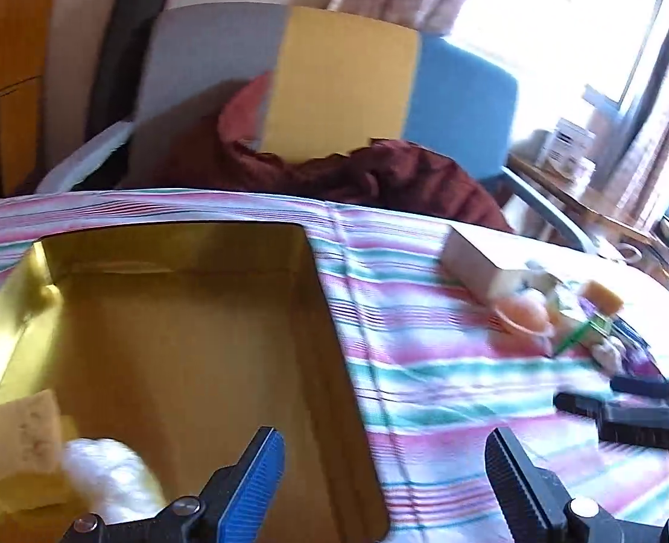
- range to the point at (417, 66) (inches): 36.8
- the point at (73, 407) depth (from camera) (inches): 7.8
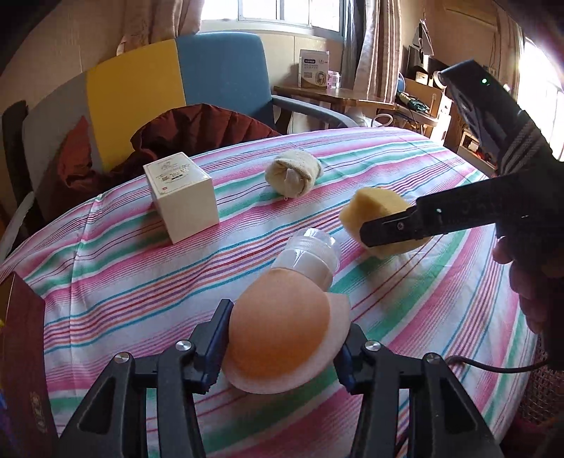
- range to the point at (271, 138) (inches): 15.2
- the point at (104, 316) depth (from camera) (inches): 5.1
